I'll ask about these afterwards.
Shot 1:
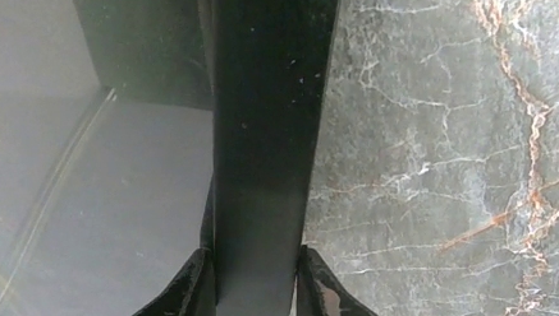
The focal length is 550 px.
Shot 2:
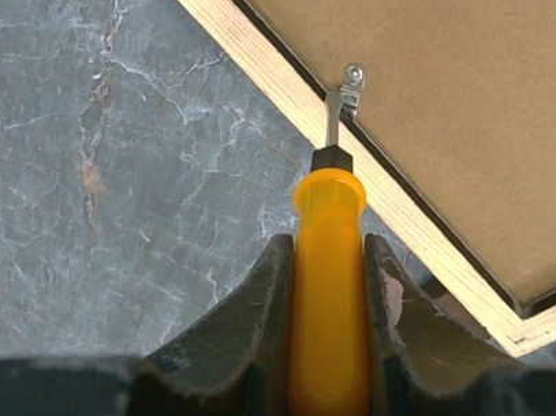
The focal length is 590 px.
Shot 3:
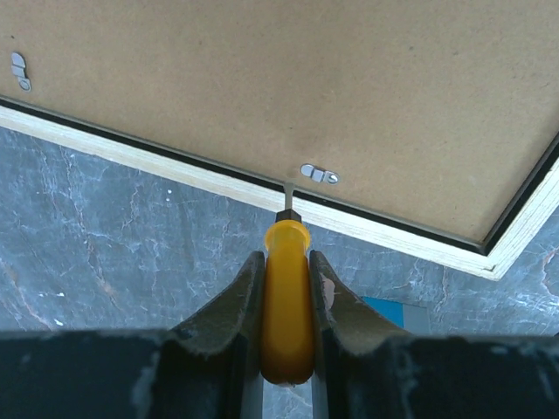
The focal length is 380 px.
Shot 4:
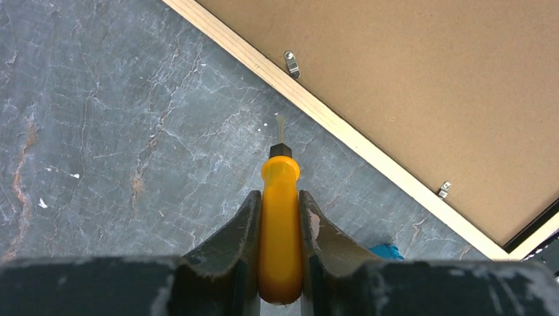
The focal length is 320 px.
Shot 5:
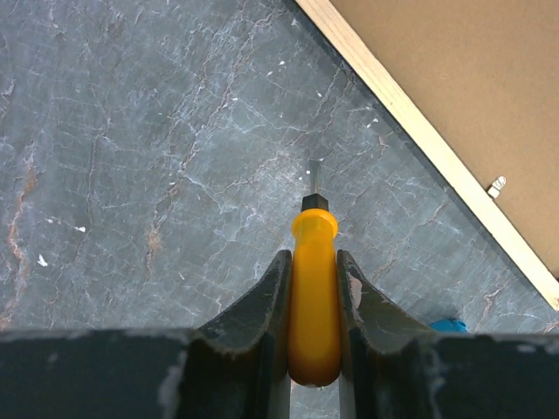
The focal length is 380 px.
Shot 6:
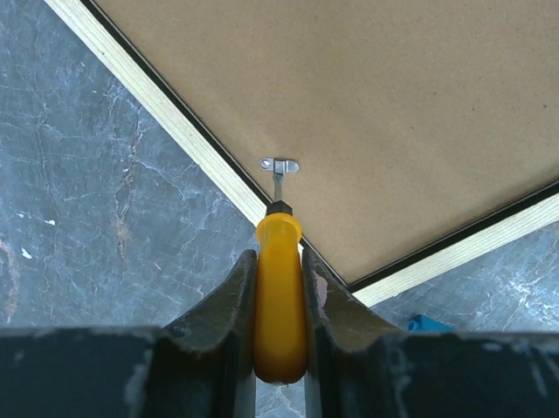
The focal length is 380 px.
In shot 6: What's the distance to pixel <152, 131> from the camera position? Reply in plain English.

Around 23.2 cm.

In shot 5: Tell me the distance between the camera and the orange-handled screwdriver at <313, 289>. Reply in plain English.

It's about 11.5 cm away.

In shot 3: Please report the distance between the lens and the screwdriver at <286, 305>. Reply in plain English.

I'd say 11.0 cm.

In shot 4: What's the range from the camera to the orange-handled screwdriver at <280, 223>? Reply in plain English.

It's roughly 10.5 cm from the lens.

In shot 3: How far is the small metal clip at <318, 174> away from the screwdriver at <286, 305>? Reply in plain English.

I get 12.1 cm.

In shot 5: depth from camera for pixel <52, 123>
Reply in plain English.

It's about 28.8 cm away.

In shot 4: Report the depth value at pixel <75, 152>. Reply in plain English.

28.9 cm, roughly.

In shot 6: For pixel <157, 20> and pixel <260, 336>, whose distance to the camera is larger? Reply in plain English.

Pixel <157, 20> sits farther back.

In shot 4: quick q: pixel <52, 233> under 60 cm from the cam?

yes

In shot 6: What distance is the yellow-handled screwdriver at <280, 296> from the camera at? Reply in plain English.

Close to 11.2 cm.

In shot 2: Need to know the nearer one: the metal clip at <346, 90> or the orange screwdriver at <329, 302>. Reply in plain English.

The orange screwdriver sits closer.

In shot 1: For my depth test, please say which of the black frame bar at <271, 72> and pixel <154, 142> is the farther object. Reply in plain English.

Pixel <154, 142>, I'd say.

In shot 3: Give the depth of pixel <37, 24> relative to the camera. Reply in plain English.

It's 20.8 cm away.

